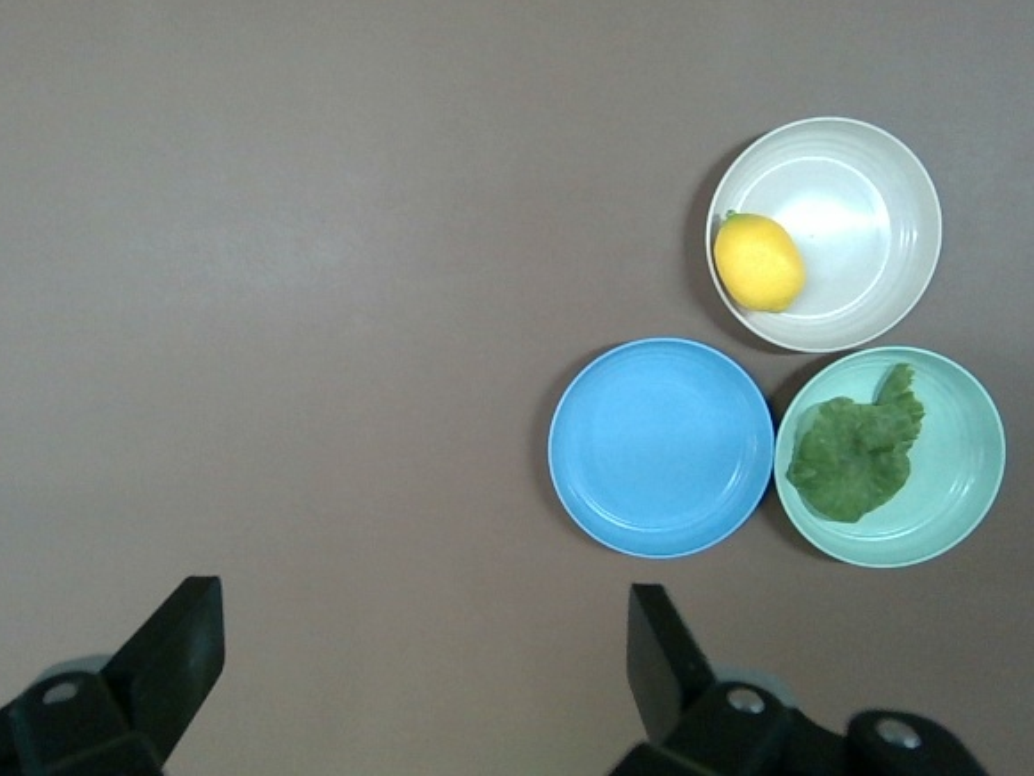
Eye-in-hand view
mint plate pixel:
(965, 492)
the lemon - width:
6.9 centimeters
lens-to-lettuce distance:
60.6 centimeters
